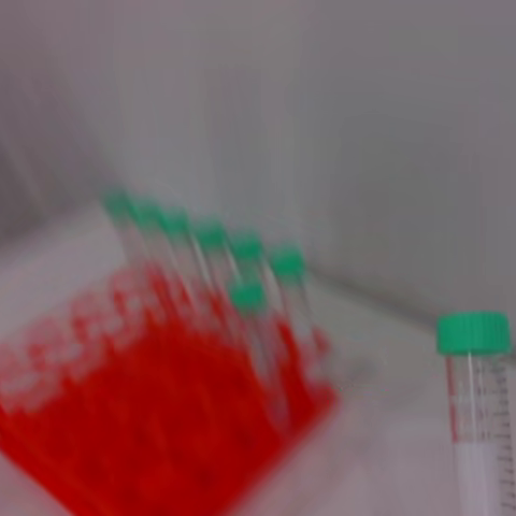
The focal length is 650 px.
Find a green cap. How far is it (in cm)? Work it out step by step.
Location: (288, 263)
Edge pixels: (271, 268), (304, 261)
Size in pixels = √((304 − 271)² + (268 − 261)²) = 34 px
Physical size ≈ 2.1 cm
Depth = focal length × physical size / size in pixels = 650 × 2.1 / 34 = 40.1 cm
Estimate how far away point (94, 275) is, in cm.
67.9
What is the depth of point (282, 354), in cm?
43.2
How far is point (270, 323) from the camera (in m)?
0.403
